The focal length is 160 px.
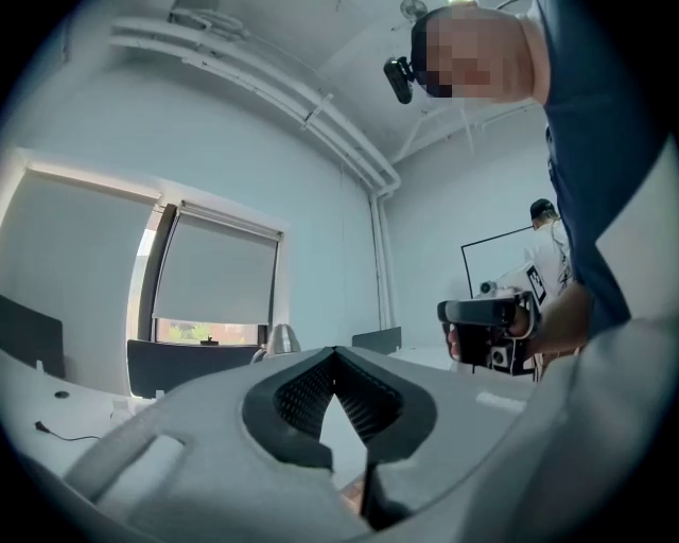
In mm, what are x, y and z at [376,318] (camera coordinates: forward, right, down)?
(1639, 404, 518)

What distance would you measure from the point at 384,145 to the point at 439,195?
56.65 inches

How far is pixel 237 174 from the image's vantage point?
0.85 m

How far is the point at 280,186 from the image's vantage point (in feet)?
3.64

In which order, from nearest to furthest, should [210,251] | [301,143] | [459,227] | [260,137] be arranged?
[210,251], [260,137], [301,143], [459,227]

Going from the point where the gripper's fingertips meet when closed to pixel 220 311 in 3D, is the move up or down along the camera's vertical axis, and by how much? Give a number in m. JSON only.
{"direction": "down", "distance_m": 0.196}

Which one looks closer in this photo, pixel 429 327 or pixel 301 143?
pixel 301 143

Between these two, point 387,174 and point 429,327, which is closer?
point 429,327

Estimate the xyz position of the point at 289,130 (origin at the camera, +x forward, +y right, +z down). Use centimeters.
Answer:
(132.7, -51.5, -146.8)

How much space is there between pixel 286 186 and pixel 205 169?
607 mm

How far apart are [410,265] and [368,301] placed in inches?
31.35

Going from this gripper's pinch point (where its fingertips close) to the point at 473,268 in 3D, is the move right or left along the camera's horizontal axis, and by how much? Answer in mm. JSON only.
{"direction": "right", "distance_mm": 1257}

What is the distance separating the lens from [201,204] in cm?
77.6

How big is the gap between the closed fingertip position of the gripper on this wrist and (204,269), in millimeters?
1064

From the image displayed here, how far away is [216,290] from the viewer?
0.83 metres

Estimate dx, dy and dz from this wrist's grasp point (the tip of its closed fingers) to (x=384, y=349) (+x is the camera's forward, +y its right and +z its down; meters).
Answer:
(1.272, 0.428, 0.693)

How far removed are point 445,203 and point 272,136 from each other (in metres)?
2.13

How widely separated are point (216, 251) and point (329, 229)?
91.0cm

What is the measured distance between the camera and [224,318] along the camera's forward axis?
835 millimetres

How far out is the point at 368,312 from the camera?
1.57m

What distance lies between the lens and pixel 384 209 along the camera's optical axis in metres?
2.37

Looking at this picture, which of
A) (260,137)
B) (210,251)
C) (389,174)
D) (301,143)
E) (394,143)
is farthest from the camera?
(394,143)

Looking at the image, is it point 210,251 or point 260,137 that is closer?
point 210,251

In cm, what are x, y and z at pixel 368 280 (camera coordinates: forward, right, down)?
(169.8, 32.8, 11.1)

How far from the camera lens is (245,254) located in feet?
3.32

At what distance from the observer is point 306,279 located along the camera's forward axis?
1.09 metres

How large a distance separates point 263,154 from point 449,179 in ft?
7.48
